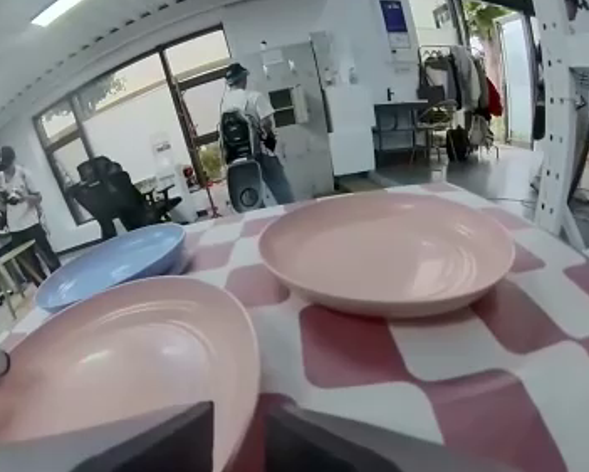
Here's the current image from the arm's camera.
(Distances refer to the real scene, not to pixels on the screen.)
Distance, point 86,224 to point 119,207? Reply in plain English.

About 2.77 m, straight-line.

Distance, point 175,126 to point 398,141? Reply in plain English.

About 3.09 m, straight-line.

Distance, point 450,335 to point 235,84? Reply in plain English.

About 2.33 m, straight-line.

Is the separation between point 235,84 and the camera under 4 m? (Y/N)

Y

